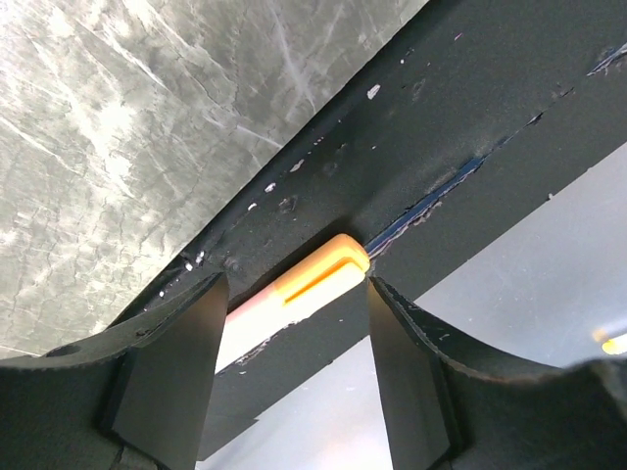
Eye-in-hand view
Now find how far pixel (168, 230) is from pixel (171, 419). I need it in centimetres. -> 8.0
What's the straight distance from pixel (621, 150) over to pixel (37, 259)? I need it in centimetres. -> 26.4
20 cm: is pixel (171, 419) farther than that from the camera? Reply YES or NO. -> NO.
Tell me if pixel (621, 150) is beyond 10 cm from the camera. Reply YES or NO. -> YES.
Between pixel (340, 353) and pixel (446, 144), what's the distance? I need it in centimetres. -> 14.1
